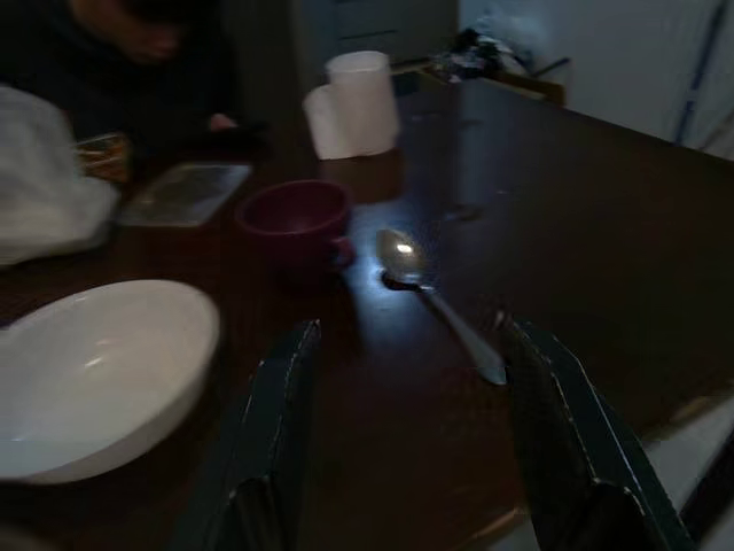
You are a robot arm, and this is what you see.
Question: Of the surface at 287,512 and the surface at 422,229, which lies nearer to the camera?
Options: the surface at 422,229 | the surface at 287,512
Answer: the surface at 287,512

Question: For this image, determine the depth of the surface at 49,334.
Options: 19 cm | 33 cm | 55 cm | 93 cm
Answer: 33 cm

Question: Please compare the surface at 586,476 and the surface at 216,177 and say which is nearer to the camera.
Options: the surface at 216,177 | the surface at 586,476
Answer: the surface at 586,476

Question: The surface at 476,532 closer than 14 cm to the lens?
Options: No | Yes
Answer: No

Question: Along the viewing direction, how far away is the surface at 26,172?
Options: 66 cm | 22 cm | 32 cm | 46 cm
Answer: 46 cm

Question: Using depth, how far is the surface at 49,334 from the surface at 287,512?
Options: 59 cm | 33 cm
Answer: 33 cm

